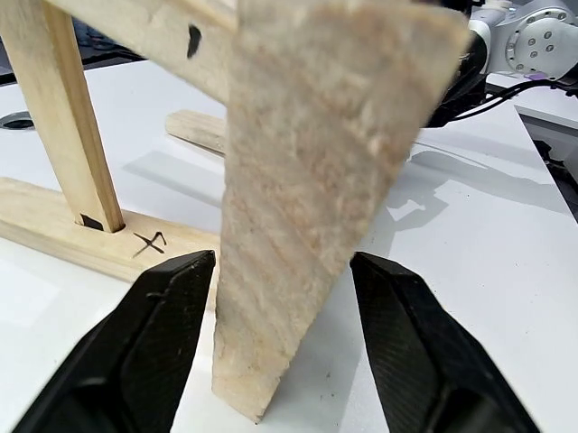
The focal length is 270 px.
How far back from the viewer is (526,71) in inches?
10.51

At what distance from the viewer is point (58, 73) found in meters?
0.099

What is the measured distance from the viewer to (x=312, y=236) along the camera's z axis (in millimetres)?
64

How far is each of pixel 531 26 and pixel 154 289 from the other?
377 mm

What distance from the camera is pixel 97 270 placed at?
159 mm

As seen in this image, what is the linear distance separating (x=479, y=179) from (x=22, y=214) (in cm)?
43.4

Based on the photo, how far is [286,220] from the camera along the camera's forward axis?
0.065 m

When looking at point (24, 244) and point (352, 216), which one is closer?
point (352, 216)

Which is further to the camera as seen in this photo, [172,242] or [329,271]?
[172,242]

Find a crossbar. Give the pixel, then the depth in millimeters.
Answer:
(73,136), 113 millimeters

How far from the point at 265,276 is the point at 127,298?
3.3 cm

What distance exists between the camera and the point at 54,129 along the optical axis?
0.113 m

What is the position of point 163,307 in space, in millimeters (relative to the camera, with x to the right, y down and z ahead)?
(-29, 16, 64)

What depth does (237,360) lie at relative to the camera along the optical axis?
0.326ft

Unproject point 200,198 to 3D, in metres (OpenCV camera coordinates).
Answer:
(-0.077, -0.033, 0.237)

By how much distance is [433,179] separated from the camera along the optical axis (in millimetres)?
319

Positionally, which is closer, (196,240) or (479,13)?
(196,240)
